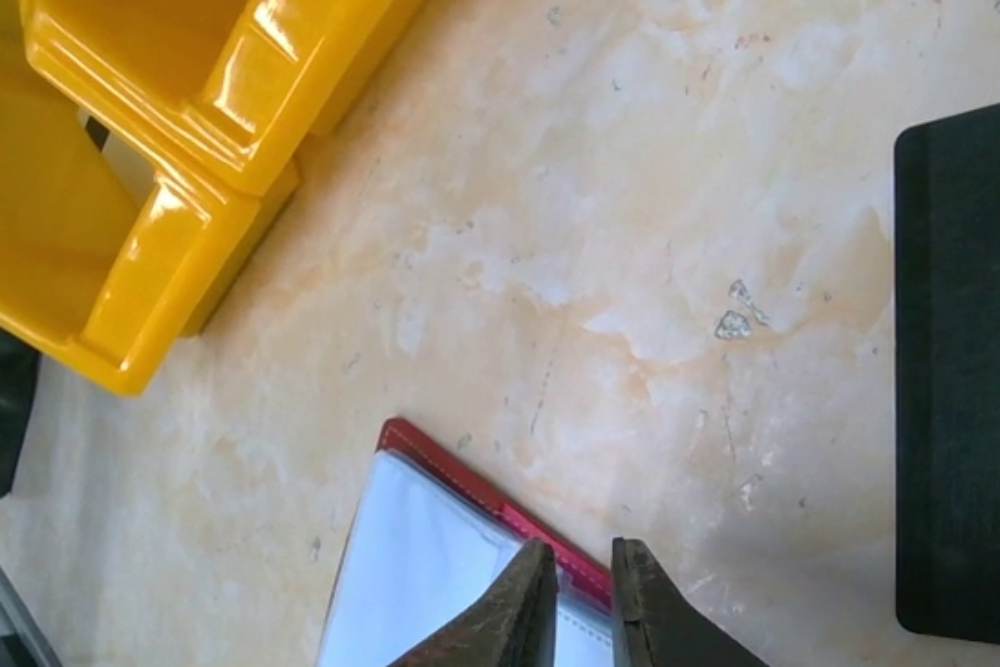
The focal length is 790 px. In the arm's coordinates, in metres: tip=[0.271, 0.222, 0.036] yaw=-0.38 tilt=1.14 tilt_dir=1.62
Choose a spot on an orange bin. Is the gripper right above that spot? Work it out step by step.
Orange bin: at (211, 77)
Where the gripper would land: (662, 549)
Gap right in the picture ≈ -0.118 m
Gap up in the picture ≈ 0.127 m
Picture right, in the arm's axes = (cos(yaw), sin(yaw)) = (cos(-0.38), sin(-0.38)) = (0.929, -0.371)
Picture up, in the arm's axes = (-sin(yaw), cos(yaw)) = (0.371, 0.929)
Move = gap right × picture right + gap up × picture up = -0.118 × (0.929, -0.371) + 0.127 × (0.371, 0.929) = (-0.063, 0.162) m
New position = tip + move = (0.271, 0.222) + (-0.063, 0.162) = (0.208, 0.384) m
Distance to move = √((-0.063)² + 0.162²) = 0.174 m
Lined up (within 0.02 m)? 0.174 ≥ 0.02, so no
